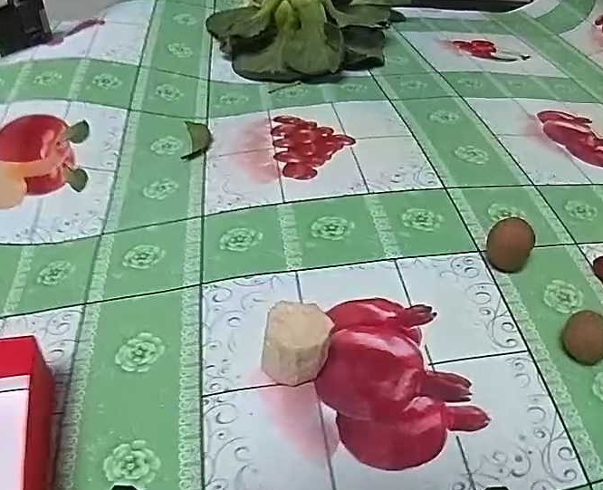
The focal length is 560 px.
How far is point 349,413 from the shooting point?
199 mm

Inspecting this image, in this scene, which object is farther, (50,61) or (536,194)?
(50,61)

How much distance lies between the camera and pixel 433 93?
42.9 centimetres

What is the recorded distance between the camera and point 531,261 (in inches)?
10.40

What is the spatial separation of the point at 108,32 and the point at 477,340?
395 mm

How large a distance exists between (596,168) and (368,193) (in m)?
0.17

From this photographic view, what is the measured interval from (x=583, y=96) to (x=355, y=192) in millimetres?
276

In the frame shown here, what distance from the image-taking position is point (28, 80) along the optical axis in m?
0.38

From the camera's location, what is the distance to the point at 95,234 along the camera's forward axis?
302 mm

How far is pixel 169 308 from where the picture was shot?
0.816 ft

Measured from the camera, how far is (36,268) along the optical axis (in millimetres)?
281

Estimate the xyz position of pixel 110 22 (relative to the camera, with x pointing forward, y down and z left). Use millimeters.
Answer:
(454, -205, 168)

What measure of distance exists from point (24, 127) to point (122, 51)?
4.72 inches

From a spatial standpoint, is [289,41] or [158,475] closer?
[158,475]

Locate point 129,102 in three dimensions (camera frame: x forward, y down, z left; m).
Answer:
(0.395, -0.109, 0.126)

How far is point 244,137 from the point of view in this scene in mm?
376

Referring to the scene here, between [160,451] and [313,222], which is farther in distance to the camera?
[313,222]

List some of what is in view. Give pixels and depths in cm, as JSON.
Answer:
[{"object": "counter", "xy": [173, 297], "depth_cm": 25.5}]
